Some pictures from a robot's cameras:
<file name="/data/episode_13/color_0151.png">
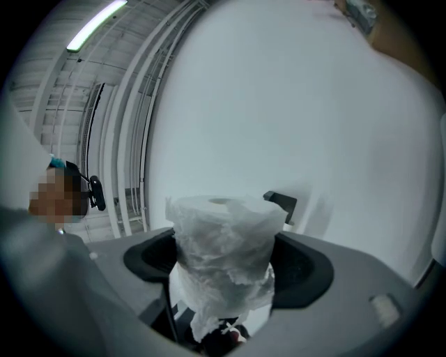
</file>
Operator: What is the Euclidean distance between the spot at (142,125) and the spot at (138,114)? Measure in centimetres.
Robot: 15.9 cm
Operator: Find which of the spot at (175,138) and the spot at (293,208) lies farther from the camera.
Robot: the spot at (175,138)
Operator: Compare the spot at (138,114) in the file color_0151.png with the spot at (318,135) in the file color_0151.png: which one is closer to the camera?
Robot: the spot at (318,135) in the file color_0151.png
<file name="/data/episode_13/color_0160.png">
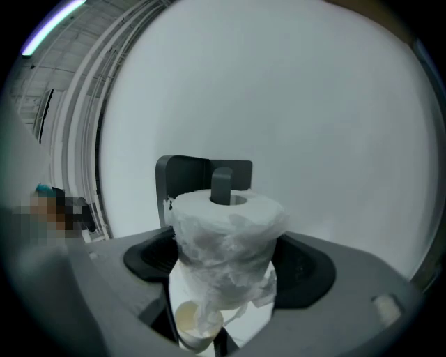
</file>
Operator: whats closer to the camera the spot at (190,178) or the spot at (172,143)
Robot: the spot at (190,178)
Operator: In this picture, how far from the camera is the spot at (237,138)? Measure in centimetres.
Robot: 18.3 cm
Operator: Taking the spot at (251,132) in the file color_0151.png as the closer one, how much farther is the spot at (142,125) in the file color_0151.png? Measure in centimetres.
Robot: 74.9 cm
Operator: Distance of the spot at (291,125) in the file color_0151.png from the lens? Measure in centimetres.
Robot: 31.8 cm
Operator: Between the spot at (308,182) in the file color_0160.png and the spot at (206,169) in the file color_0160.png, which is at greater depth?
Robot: the spot at (206,169) in the file color_0160.png
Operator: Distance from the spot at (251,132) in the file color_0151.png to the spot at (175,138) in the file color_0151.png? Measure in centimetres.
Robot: 66.2 cm
